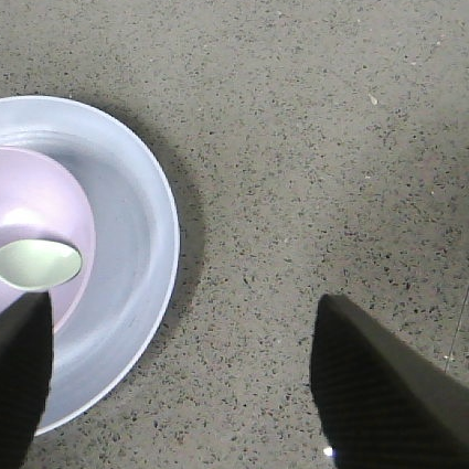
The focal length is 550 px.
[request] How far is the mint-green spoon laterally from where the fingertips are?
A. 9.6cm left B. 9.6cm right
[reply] A. 9.6cm left
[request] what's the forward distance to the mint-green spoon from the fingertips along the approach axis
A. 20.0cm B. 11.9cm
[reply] A. 20.0cm
